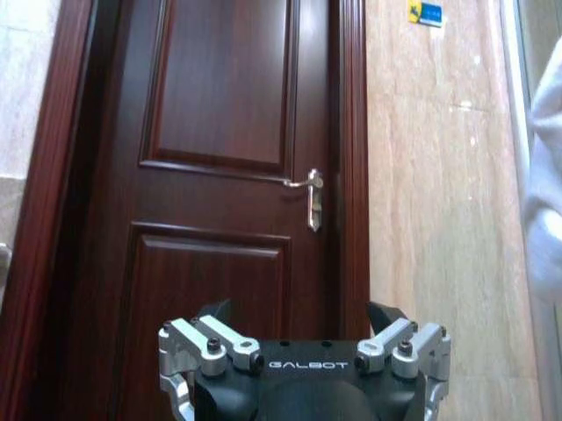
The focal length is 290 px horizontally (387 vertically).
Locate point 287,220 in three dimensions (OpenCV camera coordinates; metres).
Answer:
(0.004, 0.015, 0.856)

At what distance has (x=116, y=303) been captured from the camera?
0.74 metres

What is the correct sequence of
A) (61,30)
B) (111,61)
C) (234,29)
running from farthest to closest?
(234,29), (111,61), (61,30)

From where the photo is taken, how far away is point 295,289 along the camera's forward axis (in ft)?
2.71

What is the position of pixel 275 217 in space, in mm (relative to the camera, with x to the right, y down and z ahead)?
(-32, 9, 851)

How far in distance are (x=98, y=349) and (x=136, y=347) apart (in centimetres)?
8.9

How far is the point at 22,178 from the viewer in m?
0.67

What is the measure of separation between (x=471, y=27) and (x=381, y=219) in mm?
634

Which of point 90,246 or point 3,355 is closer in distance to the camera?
point 3,355

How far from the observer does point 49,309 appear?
0.64m

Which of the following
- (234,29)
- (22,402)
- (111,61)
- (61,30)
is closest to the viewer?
(22,402)

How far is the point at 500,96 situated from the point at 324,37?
599 mm

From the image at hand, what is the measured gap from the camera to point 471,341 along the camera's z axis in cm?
77.9

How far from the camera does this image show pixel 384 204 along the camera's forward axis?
808 millimetres

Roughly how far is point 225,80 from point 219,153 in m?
0.18

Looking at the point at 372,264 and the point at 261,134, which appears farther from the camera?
the point at 261,134

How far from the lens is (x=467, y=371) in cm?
76.3

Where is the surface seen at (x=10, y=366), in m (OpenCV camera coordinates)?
(-0.578, 0.240, 0.597)

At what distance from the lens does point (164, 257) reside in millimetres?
782

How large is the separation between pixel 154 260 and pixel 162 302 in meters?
0.09

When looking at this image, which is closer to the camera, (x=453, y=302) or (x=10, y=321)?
(x=10, y=321)

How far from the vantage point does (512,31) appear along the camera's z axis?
970 mm

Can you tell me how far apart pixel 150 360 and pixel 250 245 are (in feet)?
1.13
